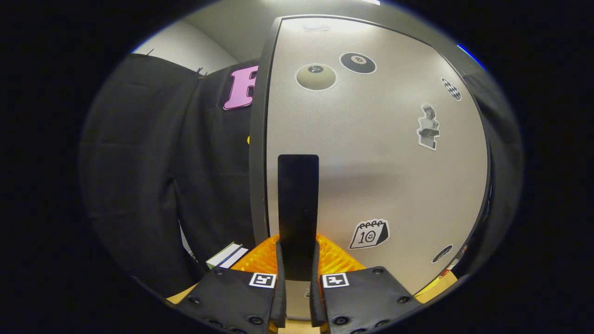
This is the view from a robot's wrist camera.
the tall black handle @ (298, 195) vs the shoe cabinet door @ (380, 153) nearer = tall black handle
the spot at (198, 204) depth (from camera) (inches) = 22
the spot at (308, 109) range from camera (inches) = 6
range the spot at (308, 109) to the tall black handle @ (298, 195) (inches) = 4
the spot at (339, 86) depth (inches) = 6
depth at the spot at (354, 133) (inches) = 6
